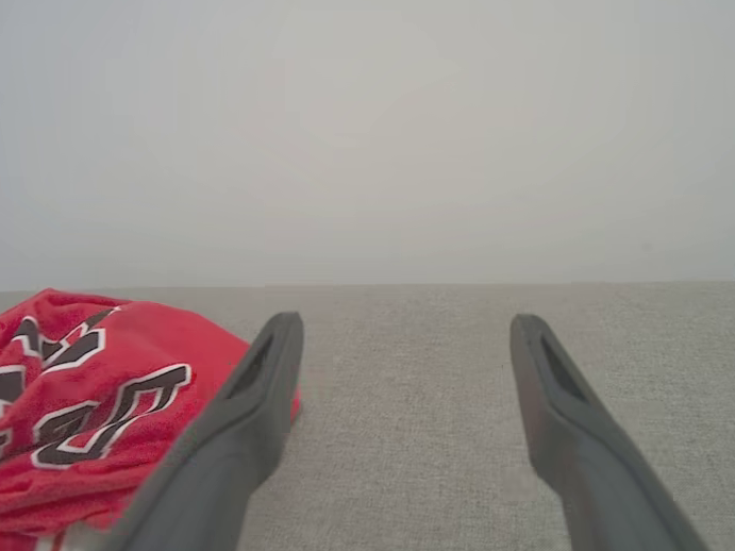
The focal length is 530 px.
Operator: Estimate the distance from the camera to point (x=729, y=253). Use centimeters. Leave out the unit.
Robot: 55.4
Operator: What is the direct line distance between point (x=257, y=62) and point (x=180, y=198)? Use centimeters. Leave out the unit.
Robot: 19.7
Operator: Would point (x=452, y=174) be more than 100 cm from the camera in this shot? Answer yes or no.
Robot: No
Operator: Depth to point (x=679, y=96), please. Use centimeters. Leave out the unit.
Robot: 48.6
Operator: what depth is point (x=167, y=533) at
Use centimeters. Leave out the unit.
Robot: 7.0
Operator: Identify whichever of point (x=180, y=198) and point (x=411, y=531) lies farther from the camera.
Robot: point (x=180, y=198)
Operator: Estimate depth: point (x=257, y=62). Use centimeters. Leave out the unit.
Robot: 54.0
